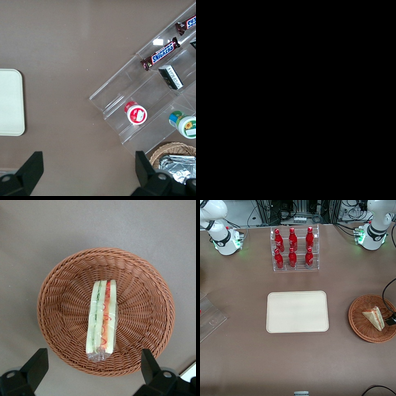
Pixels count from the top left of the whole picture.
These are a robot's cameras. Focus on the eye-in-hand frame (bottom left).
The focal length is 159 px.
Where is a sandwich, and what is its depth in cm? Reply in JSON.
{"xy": [102, 320], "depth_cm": 29.1}
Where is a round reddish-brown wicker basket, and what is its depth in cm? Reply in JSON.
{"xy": [57, 302], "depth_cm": 37.3}
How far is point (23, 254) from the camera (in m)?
0.37
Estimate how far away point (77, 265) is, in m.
0.33
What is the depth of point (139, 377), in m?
0.44
